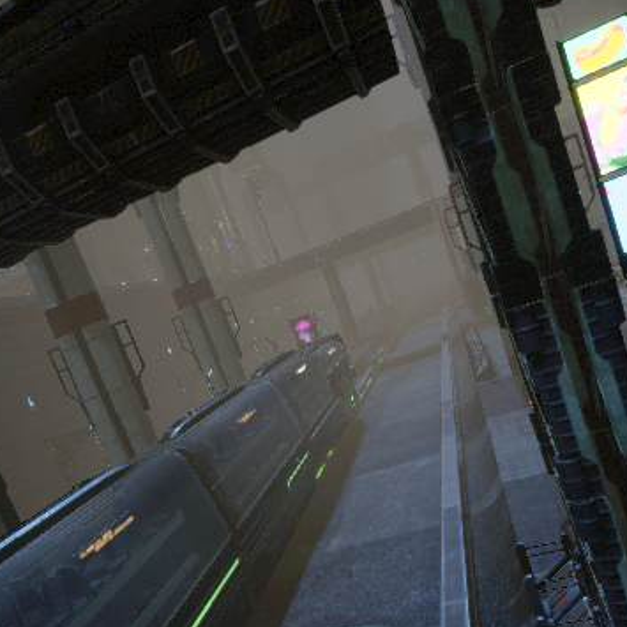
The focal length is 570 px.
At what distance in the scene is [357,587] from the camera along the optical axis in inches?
616

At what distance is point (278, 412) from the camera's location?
879 inches

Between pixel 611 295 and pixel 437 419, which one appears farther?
pixel 437 419

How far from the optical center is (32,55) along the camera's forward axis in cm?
860

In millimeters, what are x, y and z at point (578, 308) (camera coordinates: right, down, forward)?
(3643, -24, 7958)

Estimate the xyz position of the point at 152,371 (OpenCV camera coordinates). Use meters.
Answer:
(-13.64, 5.13, 47.21)

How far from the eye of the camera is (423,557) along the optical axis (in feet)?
52.7

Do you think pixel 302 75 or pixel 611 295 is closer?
pixel 611 295

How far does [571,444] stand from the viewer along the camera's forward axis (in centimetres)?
806

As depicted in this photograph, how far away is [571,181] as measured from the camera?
25.5ft

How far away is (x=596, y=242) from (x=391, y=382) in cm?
3666

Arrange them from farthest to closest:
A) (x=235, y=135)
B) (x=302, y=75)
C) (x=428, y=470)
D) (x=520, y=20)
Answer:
(x=428, y=470) → (x=235, y=135) → (x=302, y=75) → (x=520, y=20)

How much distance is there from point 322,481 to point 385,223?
40538mm

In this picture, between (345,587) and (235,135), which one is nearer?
(235,135)

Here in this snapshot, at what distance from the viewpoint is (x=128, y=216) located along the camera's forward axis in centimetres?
7924

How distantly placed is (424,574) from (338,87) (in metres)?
12.5

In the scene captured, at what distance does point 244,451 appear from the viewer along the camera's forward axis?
17444 millimetres

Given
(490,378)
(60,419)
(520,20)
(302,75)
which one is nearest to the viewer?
(520,20)

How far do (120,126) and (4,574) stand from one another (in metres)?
8.70

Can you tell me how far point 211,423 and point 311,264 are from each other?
75.9ft

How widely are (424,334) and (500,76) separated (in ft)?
179

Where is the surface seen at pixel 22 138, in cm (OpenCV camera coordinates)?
(-451, -264, 899)

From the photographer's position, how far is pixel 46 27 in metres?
8.53
